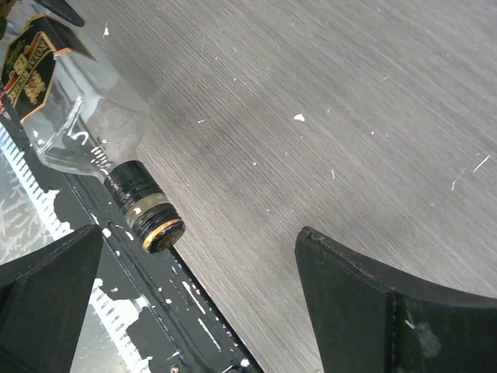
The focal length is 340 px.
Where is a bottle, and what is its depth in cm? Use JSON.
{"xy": [77, 106], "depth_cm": 20.2}
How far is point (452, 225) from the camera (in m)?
0.277
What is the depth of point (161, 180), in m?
0.389
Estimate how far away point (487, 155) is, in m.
0.271
